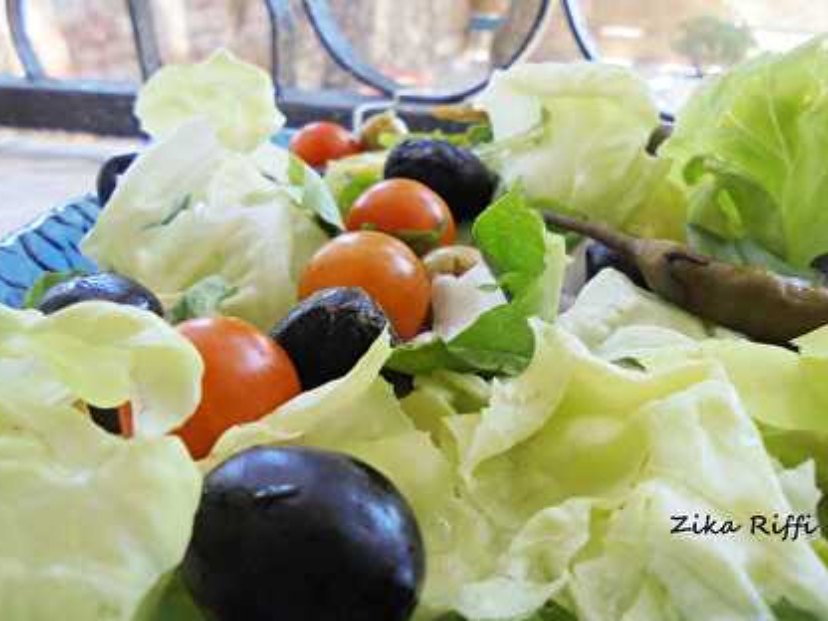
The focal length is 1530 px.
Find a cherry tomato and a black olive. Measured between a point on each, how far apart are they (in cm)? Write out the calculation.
Cherry tomato: pixel (233, 379), depth ≈ 19.8 cm
Black olive: pixel (303, 554), depth ≈ 16.5 cm
Difference across the image ≈ 2.3 cm
Depth difference = 19.8 − 16.5 = 3.3 cm
Straight-line distance = √(difference across the image² + depth difference²) = √(2.3² + 3.3²) = 4.0 cm
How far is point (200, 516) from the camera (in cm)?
17.0
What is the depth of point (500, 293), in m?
0.219
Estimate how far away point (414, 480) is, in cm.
19.1
